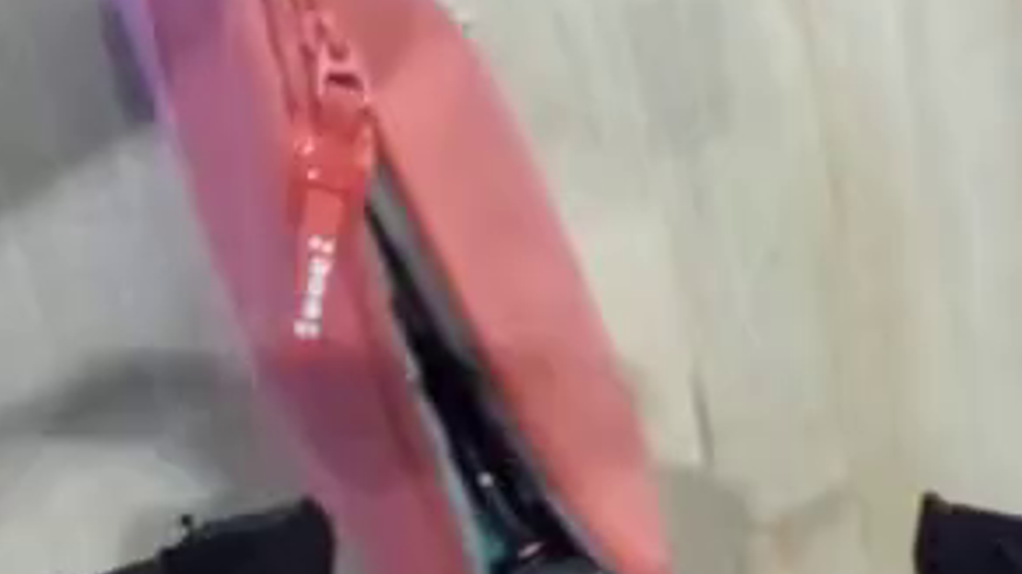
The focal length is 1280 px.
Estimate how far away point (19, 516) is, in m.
0.35
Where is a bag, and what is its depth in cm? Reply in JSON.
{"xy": [435, 365], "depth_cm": 31.5}
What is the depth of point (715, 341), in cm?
40.8
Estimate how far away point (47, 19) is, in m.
0.34
